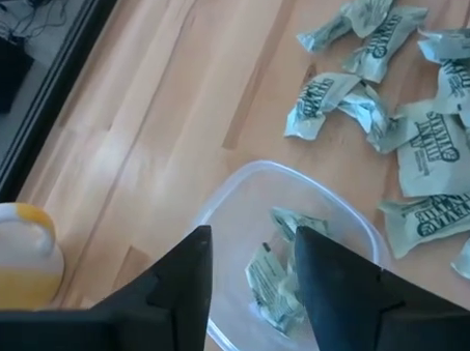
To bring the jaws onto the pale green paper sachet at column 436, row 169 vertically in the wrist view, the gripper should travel 4 millimetres up.
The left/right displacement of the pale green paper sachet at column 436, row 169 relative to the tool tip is 96 millimetres to the right.
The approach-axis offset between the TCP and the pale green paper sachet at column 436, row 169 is 64 millimetres.
